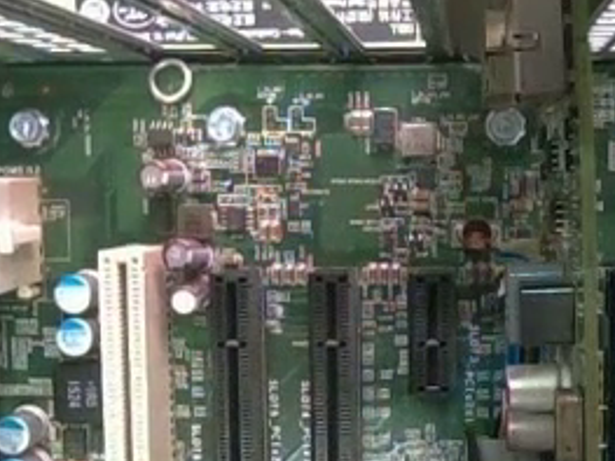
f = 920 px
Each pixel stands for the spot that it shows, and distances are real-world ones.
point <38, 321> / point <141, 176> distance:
4 cm
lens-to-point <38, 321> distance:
21 cm
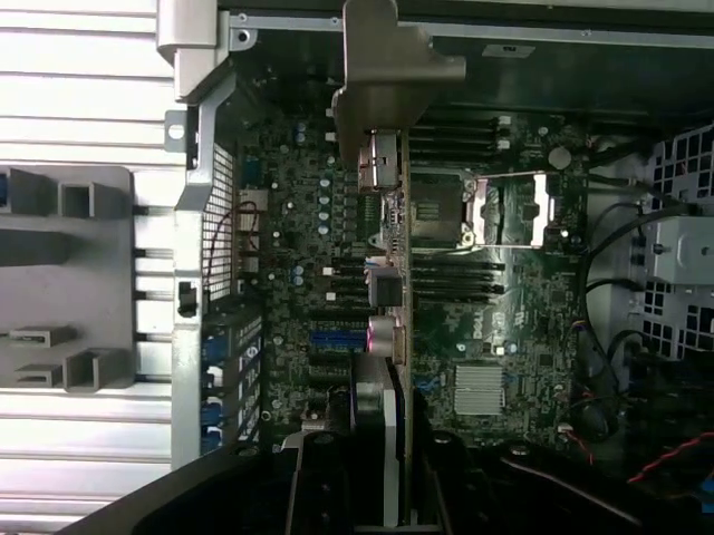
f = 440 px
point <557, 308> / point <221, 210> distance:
30 cm
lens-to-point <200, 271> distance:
24 cm
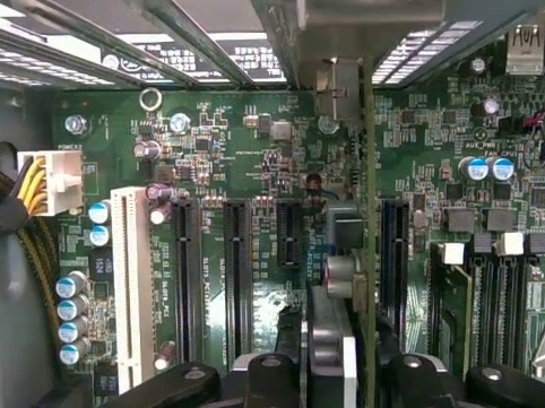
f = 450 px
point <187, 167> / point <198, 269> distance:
4 cm
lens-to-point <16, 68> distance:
13 cm
